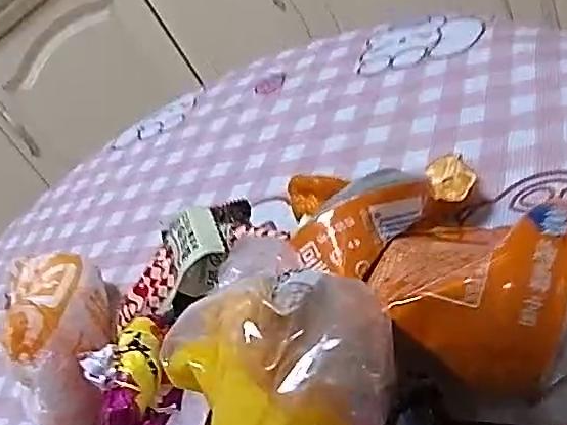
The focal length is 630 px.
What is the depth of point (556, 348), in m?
0.13
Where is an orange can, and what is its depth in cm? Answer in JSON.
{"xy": [516, 305], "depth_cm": 13.2}
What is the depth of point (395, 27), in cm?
37.3
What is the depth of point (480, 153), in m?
0.26
